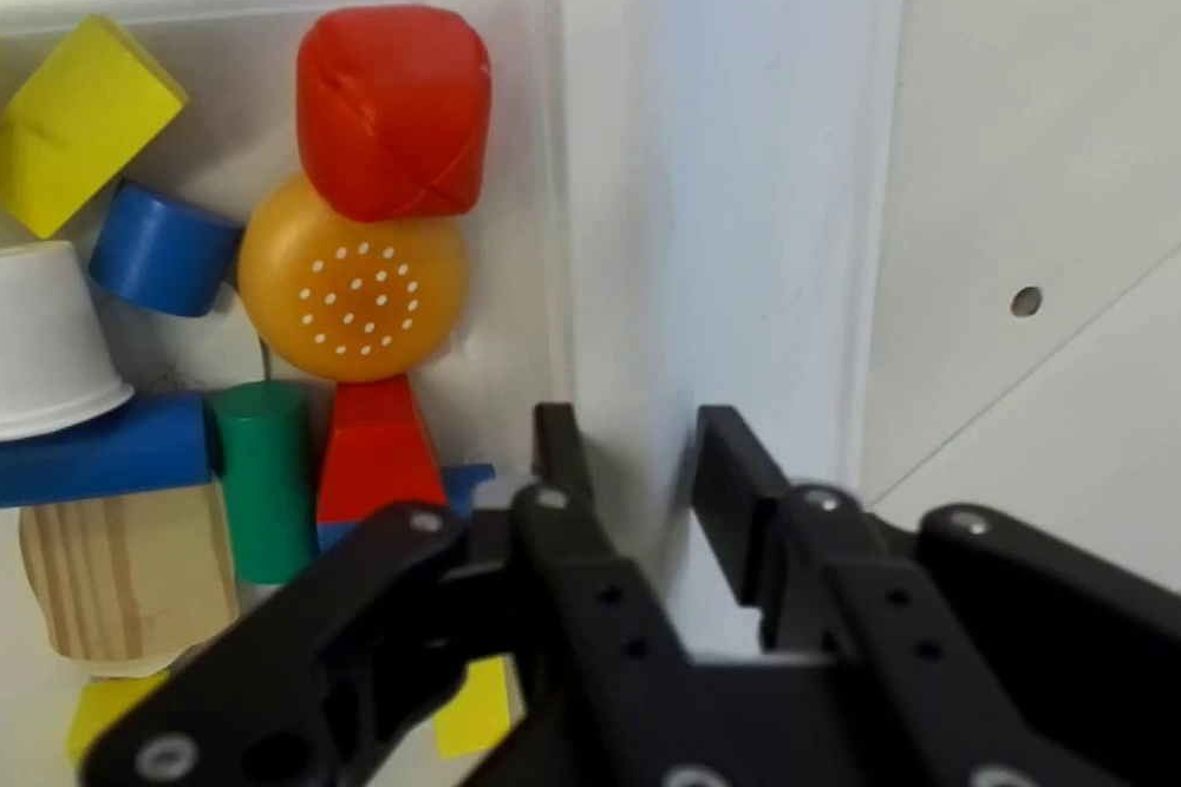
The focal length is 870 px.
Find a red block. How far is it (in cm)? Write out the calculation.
Position in the image: (395, 113)
Edges: (394, 6), (394, 218)
Span in pixels = 218 − 6 = 212 px
Actual span ≈ 5.4 cm
Distance from the camera = focal length × actual span ÷ span in pixels = 870 × 5.4 ÷ 212 = 22.2 cm
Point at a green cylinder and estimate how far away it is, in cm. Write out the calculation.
Position in the image: (266, 486)
Edges: (222, 490), (312, 476)
Span in pixels = √((312 − 222)² + (490 − 476)²) = 91 px
Actual span ≈ 2.8 cm
Distance from the camera = focal length × actual span ÷ span in pixels = 870 × 2.8 ÷ 91 = 26.8 cm
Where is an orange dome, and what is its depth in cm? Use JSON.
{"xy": [358, 280], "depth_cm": 25.7}
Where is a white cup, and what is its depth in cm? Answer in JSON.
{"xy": [21, 340], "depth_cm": 22.2}
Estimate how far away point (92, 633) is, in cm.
29.4
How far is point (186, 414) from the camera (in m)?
0.258
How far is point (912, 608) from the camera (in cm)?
9.5
